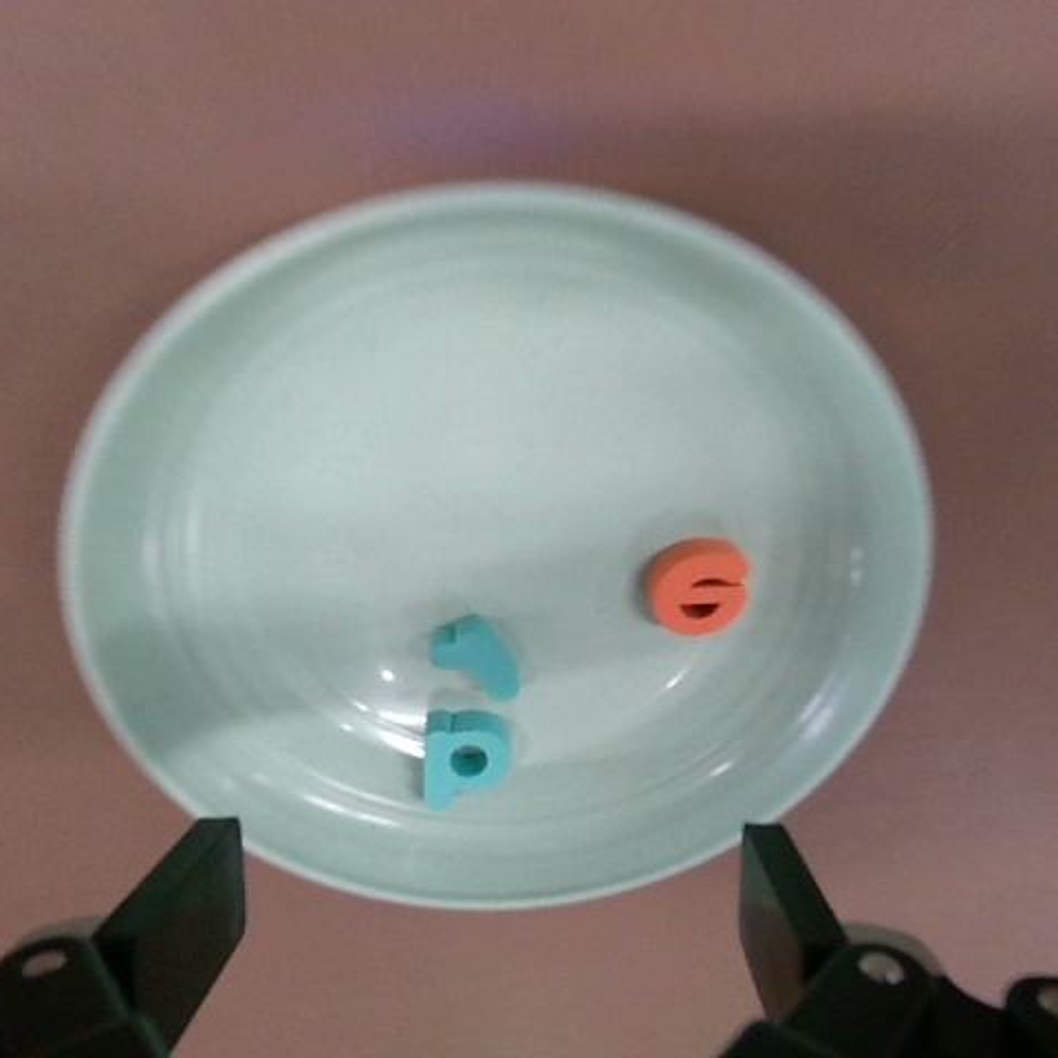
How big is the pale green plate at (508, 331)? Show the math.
True span ≈ 19.2 cm
Edge pixels: (60, 547), (931, 547)
Span in pixels = 931 - 60 = 871 px
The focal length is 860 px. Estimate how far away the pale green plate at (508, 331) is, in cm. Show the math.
Depth = focal length * true span / span in pixels = 860 * 19.2 / 871 = 19.0 cm
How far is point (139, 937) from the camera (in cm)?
11.3
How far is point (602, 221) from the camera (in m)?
0.163
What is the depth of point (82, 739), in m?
0.243
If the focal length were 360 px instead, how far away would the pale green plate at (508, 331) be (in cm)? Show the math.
Depth = focal length * true span / span in pixels = 360 * 19.2 / 871 = 7.9 cm
